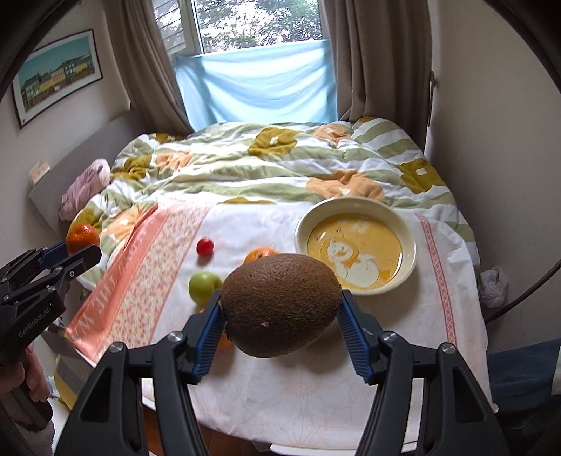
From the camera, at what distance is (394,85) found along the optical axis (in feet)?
2.832

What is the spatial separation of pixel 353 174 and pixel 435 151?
0.751 metres

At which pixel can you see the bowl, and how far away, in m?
[407, 242], 0.312 m

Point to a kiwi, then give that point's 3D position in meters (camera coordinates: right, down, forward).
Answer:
(282, 304), at (0.001, 0.027, 0.087)

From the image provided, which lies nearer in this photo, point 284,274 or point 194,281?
point 284,274

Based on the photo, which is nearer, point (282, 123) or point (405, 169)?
point (405, 169)

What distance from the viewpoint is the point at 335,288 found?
0.099 m

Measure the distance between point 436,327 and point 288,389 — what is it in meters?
0.222

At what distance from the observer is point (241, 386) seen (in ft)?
0.728

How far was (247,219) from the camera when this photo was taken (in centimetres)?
42.4

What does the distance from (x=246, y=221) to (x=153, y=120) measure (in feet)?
5.060

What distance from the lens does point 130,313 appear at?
0.992ft

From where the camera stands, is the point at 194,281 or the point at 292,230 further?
the point at 292,230

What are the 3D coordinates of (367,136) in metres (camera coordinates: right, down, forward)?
(0.451, -0.538, 0.967)

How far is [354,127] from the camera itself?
1.069 m

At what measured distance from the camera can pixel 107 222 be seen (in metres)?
0.785

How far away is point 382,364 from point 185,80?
185.3cm

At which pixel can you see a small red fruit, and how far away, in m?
[205,246], 0.363 m

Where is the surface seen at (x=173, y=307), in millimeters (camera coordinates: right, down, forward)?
(-176, 111, 307)

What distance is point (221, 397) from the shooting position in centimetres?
21.1
